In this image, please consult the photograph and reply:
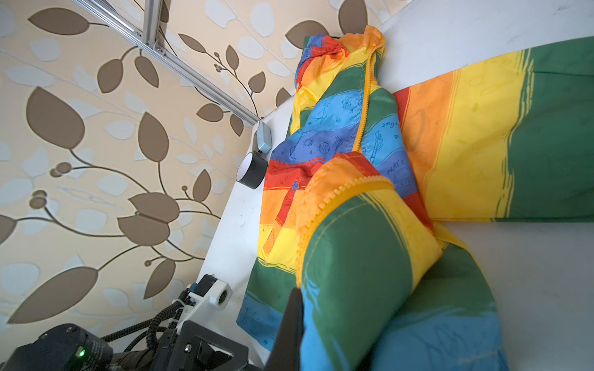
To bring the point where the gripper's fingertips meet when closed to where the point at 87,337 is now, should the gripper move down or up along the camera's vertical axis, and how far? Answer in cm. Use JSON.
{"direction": "down", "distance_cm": 10.8}

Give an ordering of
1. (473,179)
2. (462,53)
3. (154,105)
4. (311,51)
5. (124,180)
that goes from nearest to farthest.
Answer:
1. (473,179)
2. (462,53)
3. (311,51)
4. (124,180)
5. (154,105)

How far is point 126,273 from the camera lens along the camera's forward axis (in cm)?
58.5

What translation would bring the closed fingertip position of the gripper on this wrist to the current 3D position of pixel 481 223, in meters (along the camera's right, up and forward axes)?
(0.150, 0.016, 0.081)

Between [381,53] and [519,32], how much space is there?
0.18m

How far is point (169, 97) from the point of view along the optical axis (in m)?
0.72

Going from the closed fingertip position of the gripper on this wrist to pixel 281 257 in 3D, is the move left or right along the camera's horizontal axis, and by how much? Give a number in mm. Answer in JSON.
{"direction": "left", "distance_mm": 32}

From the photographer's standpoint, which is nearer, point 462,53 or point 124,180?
point 462,53

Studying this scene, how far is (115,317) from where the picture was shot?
0.56 meters

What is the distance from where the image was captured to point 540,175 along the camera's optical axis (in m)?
0.15

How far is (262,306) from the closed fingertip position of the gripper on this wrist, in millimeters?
257

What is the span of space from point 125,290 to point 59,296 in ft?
0.40

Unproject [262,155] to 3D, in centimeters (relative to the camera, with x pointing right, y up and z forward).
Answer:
(-12.6, 7.1, 63.5)

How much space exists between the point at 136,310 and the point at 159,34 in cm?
77.6

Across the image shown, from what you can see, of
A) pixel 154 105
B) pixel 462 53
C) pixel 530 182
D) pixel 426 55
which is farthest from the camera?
pixel 154 105

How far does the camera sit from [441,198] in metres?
0.20

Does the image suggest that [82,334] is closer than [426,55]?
Yes

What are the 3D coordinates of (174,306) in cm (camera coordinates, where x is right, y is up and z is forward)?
(-20.3, -18.4, 32.4)

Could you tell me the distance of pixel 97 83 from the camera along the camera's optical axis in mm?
600

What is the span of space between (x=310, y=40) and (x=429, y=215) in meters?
0.38

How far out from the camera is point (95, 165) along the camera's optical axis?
0.58m

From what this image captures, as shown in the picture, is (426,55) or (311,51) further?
(311,51)

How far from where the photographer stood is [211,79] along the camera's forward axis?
759 millimetres

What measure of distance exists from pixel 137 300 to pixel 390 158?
0.76 meters

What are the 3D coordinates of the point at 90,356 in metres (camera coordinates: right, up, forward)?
(-0.222, -0.170, 0.216)

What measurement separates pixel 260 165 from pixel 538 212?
0.51 metres

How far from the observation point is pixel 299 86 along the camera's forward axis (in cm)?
47.1
